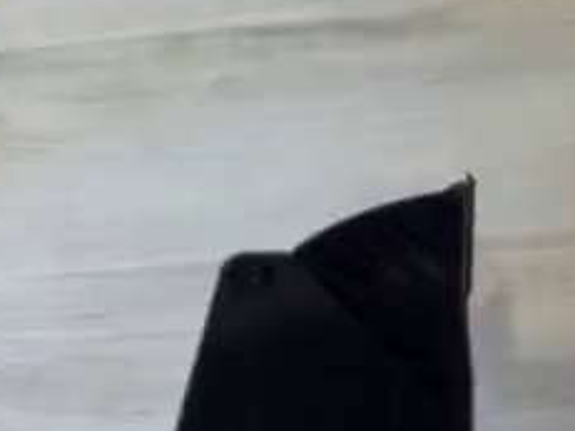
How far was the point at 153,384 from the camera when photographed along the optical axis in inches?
20.04

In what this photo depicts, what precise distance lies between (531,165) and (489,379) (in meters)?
0.117

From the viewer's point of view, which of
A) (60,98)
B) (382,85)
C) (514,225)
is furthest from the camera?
(60,98)

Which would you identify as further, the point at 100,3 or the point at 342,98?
the point at 100,3

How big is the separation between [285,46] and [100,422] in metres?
0.228

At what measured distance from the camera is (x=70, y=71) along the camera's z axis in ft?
1.871

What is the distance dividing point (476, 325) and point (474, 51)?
6.15 inches

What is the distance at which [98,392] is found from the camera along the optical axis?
20.31 inches

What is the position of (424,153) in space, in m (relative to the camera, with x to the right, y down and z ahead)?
(0.076, -0.034, 0.499)

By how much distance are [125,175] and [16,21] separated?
0.418 feet

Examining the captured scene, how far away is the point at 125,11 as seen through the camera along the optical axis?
57.2 centimetres

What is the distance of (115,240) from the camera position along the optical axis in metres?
0.535

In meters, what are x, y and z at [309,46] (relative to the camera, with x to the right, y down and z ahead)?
(0.014, -0.099, 0.534)

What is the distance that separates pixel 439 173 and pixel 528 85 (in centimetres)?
7.1

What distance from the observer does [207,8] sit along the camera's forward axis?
0.558 meters

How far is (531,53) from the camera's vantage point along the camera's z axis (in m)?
0.497

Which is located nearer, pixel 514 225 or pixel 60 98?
pixel 514 225

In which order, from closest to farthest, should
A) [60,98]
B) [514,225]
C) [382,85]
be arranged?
[514,225], [382,85], [60,98]

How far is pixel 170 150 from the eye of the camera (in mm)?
540

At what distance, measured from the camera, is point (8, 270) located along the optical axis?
547 millimetres

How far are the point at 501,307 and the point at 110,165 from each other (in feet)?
0.777

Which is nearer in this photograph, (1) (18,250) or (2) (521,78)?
(2) (521,78)

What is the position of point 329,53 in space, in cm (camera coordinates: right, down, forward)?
(2.5, -9.4, 53.0)
